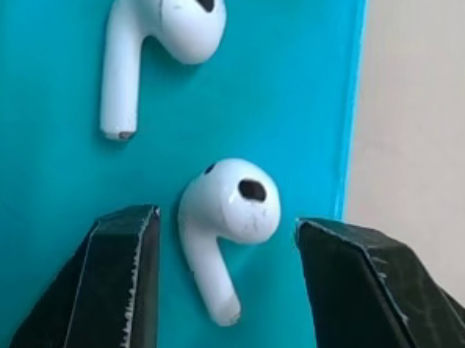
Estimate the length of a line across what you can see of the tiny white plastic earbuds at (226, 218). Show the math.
Actual size ≈ 2.4 cm
Endpoints: (197, 286), (250, 164)
Size in the image = √((250 - 197)² + (286 - 164)²) = 133 px
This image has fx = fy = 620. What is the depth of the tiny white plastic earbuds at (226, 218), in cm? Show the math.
Depth = focal length × actual size / size in the image = 620 × 2.4 / 133 = 11.2 cm
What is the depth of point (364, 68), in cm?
12.5
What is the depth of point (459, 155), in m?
0.139
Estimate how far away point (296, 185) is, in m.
0.120
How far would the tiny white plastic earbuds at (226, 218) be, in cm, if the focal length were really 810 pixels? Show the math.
Depth = focal length × actual size / size in the image = 810 × 2.4 / 133 = 14.6 cm
